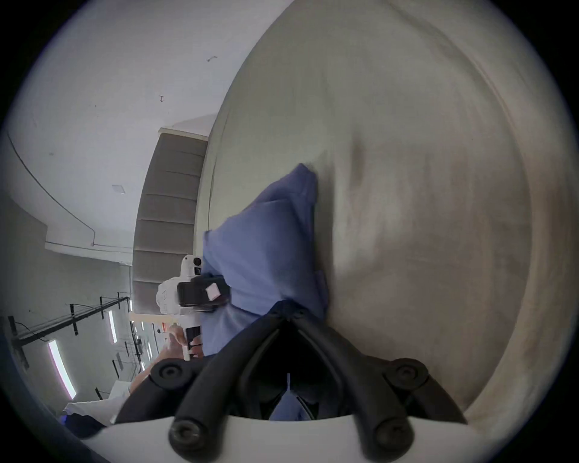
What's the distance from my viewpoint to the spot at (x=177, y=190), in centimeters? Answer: 83.2
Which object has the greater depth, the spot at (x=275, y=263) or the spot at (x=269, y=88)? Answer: spot at (x=269, y=88)
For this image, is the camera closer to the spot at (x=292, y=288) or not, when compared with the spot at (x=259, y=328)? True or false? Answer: False
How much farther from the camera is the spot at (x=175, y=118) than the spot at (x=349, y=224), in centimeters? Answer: 70.2
